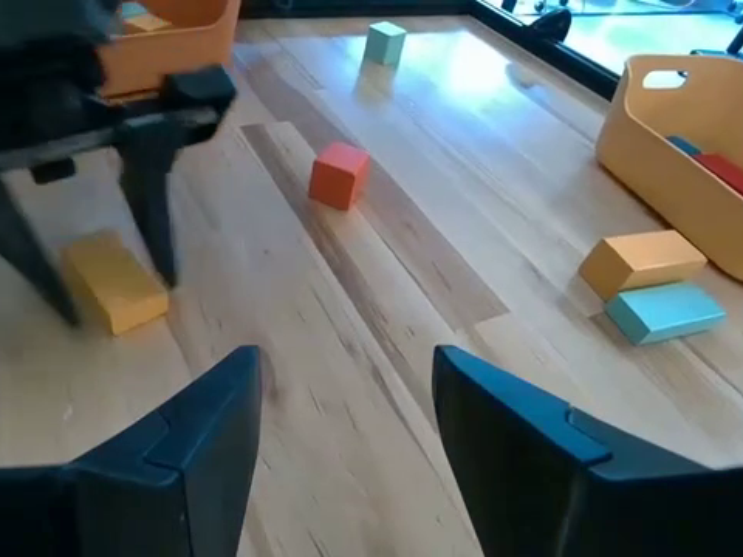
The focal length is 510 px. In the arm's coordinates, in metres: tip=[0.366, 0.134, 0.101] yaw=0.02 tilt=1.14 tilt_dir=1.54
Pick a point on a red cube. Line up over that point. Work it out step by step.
Red cube: at (339, 175)
Where the gripper would land: (303, 540)
Offset right in the picture ≈ 0.020 m
Offset up in the picture ≈ 0.210 m
Picture right, in the arm's axes = (cos(yaw), sin(yaw)) = (cos(0.02), sin(0.02)) = (1.000, 0.020)
Picture up, in the arm's axes = (-sin(yaw), cos(yaw)) = (-0.020, 1.000)
Move = offset right · picture right + offset up · picture up = 0.020 · (1.000, 0.020) + 0.210 · (-0.020, 1.000) = (0.016, 0.210) m
New position = tip + move = (0.366, 0.134) + (0.016, 0.210) = (0.382, 0.344) m
Length of the move = √(0.016² + 0.210²) = 0.211 m
Already lined up (within 0.02 m)? 0.211 ≥ 0.02, so no
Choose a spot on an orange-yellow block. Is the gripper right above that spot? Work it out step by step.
Orange-yellow block: at (115, 285)
Where the gripper would land: (303, 540)
Offset right in the picture ≈ -0.094 m
Offset up in the picture ≈ 0.108 m
Picture right, in the arm's axes = (cos(yaw), sin(yaw)) = (cos(0.02), sin(0.02)) = (1.000, 0.020)
Picture up, in the arm's axes = (-sin(yaw), cos(yaw)) = (-0.020, 1.000)
Move = offset right · picture right + offset up · picture up = -0.094 · (1.000, 0.020) + 0.108 · (-0.020, 1.000) = (-0.096, 0.106) m
New position = tip + move = (0.366, 0.134) + (-0.096, 0.106) = (0.270, 0.240) m
Length of the move = √((-0.096)² + 0.106²) = 0.143 m
Lined up (within 0.02 m)? 0.143 ≥ 0.02, so no
